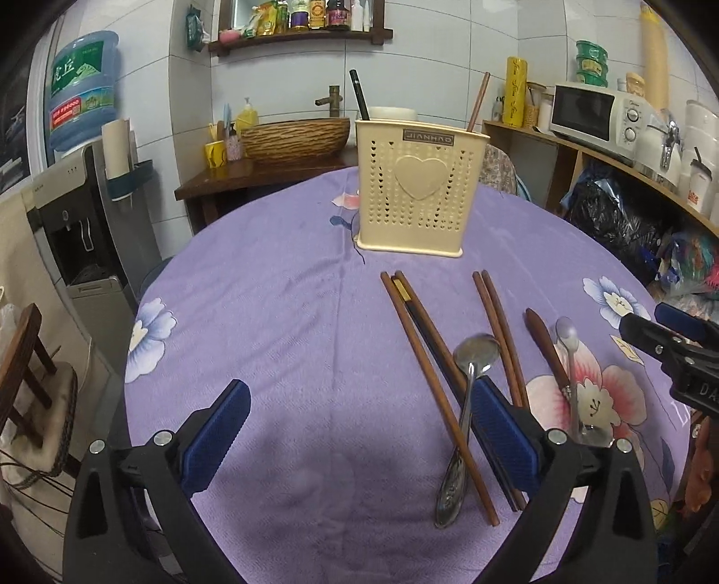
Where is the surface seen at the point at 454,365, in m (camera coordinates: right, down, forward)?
(0.071, 0.047, 0.193)

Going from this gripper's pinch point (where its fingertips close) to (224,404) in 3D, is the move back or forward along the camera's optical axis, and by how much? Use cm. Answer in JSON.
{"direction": "back", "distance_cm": 4.5}

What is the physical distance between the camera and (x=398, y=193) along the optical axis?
28.2cm

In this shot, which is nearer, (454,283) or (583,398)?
(583,398)

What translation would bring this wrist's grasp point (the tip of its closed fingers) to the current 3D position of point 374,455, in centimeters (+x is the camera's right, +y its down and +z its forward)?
(0.9, 5.7, 1.6)

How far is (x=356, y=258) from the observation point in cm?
31.1

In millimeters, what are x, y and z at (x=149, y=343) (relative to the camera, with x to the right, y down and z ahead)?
(-196, 39, 200)

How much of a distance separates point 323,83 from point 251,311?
3.743 feet

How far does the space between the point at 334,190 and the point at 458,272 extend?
1.029 feet

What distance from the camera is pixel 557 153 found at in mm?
831

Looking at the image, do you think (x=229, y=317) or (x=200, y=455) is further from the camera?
(x=229, y=317)

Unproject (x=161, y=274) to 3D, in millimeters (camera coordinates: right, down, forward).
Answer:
(-255, -35, 287)

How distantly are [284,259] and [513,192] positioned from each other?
0.92 meters

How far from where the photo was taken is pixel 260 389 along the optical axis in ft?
0.58

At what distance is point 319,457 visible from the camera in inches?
5.66

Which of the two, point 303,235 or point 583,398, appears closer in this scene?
point 583,398

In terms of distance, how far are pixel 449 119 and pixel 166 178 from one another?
121.9 centimetres

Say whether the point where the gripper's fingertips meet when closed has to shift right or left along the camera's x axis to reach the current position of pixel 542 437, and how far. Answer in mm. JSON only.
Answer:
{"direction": "right", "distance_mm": 55}

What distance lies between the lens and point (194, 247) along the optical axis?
0.34 meters

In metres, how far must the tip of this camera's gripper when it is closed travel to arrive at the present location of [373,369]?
0.07

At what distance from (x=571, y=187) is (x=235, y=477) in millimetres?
1048

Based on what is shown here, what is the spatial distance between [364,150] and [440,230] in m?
0.12

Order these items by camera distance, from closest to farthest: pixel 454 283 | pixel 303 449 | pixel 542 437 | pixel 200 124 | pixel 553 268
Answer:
pixel 542 437
pixel 303 449
pixel 454 283
pixel 553 268
pixel 200 124

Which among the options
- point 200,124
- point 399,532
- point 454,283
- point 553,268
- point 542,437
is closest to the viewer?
point 542,437

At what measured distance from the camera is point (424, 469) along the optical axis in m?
0.14

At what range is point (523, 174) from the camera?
1.10 m

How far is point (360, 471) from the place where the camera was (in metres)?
0.14
